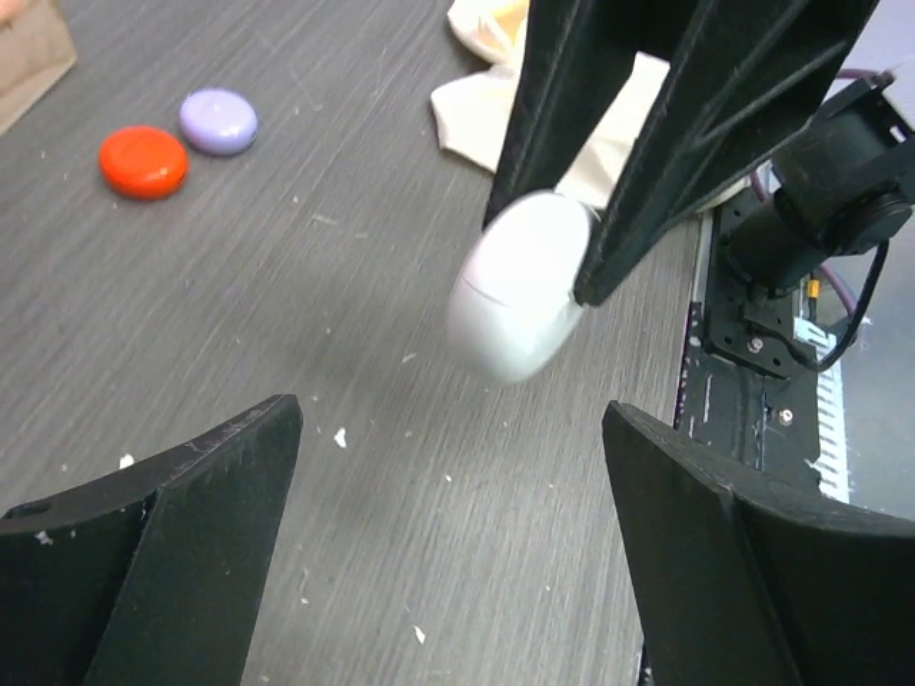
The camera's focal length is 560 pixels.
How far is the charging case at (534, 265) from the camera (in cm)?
12.3
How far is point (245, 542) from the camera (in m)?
0.111
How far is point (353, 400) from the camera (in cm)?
31.8
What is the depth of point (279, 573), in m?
0.266
